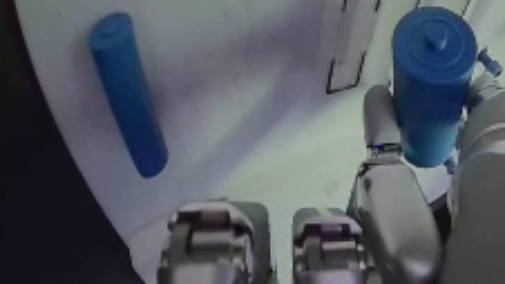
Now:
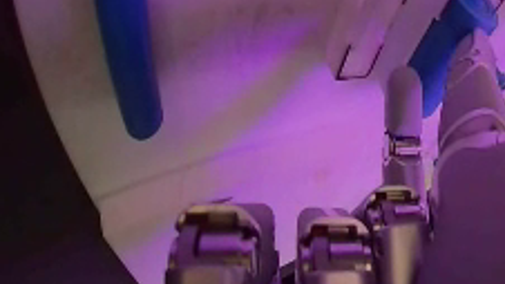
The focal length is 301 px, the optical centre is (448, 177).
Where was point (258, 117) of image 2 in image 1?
[261, 140]
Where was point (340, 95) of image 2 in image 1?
[332, 107]
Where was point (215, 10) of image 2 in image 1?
[208, 49]
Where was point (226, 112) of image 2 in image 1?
[231, 140]
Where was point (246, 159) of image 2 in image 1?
[256, 182]
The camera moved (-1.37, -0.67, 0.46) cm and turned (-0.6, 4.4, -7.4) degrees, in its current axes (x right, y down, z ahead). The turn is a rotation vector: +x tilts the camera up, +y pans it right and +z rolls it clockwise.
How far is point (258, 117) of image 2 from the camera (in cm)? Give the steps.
Same point in image 1: (261, 140)
Lens distortion: too large to triangulate
Depth ≈ 12.4 cm
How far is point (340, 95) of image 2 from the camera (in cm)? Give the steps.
Same point in image 1: (332, 107)
Lens distortion: too large to triangulate
Depth ≈ 15.6 cm
